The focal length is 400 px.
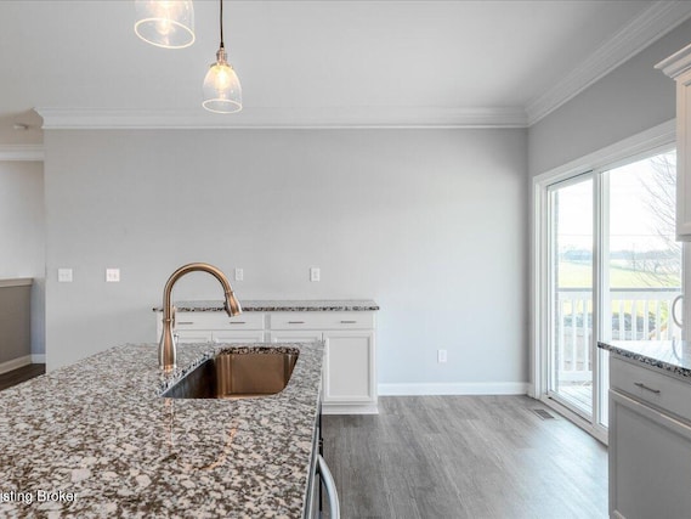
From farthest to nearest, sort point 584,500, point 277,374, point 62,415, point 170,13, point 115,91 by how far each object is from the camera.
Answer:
point 115,91 > point 584,500 > point 277,374 > point 170,13 > point 62,415

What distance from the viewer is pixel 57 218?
3707 millimetres

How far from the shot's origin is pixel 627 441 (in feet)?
5.72

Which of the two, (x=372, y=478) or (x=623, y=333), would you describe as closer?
(x=372, y=478)

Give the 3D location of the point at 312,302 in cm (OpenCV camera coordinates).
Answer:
(-30, 38, 361)

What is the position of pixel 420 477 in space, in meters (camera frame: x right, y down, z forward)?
(0.44, 1.27, 2.38)

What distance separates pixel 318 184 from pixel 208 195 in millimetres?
1047

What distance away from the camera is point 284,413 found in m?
0.95

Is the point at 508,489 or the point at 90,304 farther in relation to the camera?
the point at 90,304

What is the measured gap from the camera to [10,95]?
3.37m

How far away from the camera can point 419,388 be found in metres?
3.82

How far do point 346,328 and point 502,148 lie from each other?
2.25 m

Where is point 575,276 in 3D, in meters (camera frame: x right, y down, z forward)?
(1.86, 0.14, 3.37)

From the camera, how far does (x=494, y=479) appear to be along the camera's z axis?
237cm

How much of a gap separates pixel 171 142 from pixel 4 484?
361cm

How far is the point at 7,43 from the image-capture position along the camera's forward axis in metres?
2.56

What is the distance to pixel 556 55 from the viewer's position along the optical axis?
9.37ft

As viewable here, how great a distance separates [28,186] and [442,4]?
5.30 meters

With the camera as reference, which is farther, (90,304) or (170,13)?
(90,304)

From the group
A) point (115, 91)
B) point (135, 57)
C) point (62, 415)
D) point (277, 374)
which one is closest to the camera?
point (62, 415)

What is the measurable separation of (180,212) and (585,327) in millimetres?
3684

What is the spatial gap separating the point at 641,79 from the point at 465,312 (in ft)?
7.18

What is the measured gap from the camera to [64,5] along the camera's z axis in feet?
7.18
